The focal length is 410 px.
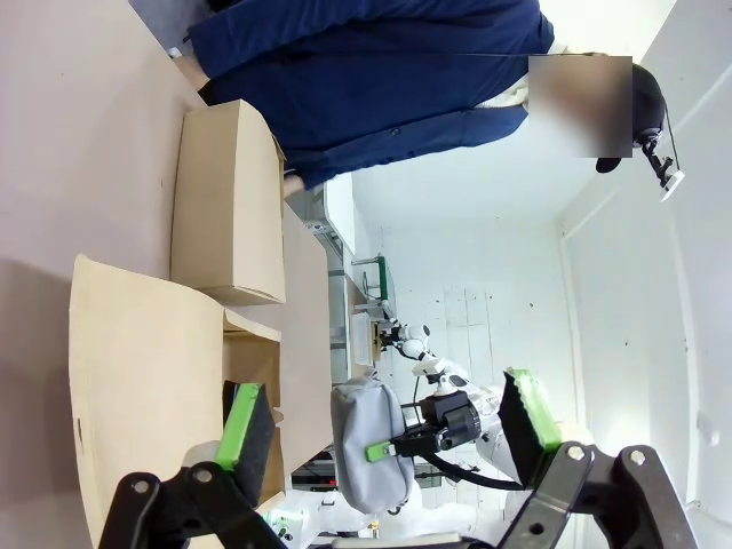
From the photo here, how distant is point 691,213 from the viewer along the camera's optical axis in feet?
6.982

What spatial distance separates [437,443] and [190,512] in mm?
554

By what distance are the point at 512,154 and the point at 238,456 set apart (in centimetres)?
340.4

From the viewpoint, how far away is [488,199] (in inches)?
146.84

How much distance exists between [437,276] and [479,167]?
1.232m

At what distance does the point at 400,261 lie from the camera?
162.39 inches

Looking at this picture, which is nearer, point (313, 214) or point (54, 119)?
point (54, 119)

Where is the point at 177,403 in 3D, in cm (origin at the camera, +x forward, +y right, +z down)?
(31.4, -15.8, 10.3)

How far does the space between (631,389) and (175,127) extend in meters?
3.590

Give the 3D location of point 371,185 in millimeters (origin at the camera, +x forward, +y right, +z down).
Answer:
(3460, 45, -804)

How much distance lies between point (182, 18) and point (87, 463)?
88.97 inches

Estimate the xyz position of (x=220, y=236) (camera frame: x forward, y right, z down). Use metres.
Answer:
(0.447, -0.164, -0.050)

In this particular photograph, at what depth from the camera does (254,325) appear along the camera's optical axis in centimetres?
51.6

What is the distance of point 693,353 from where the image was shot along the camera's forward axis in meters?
2.126

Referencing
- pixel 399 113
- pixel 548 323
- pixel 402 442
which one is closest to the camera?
pixel 402 442

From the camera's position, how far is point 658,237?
252.6 cm

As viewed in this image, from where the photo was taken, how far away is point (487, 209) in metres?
3.898

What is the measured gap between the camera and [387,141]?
78.9cm

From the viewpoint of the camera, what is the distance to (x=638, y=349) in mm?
2804

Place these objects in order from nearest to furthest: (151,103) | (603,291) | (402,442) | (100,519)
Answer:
(100,519)
(151,103)
(402,442)
(603,291)

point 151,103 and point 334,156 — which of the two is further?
point 334,156

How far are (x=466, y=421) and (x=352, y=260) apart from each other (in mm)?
1758
